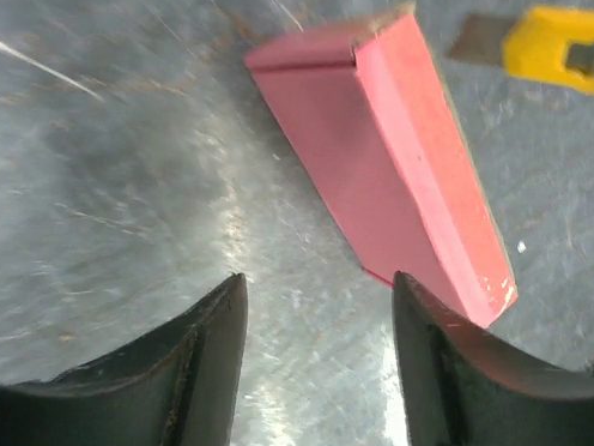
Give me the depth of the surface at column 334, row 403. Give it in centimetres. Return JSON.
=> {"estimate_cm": 27.2}
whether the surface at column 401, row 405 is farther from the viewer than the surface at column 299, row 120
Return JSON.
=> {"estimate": true}
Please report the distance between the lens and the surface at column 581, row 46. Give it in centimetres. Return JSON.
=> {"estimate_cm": 12.7}
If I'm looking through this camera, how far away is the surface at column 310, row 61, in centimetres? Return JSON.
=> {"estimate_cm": 15.1}
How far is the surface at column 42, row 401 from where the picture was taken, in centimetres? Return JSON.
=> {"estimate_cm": 4.4}
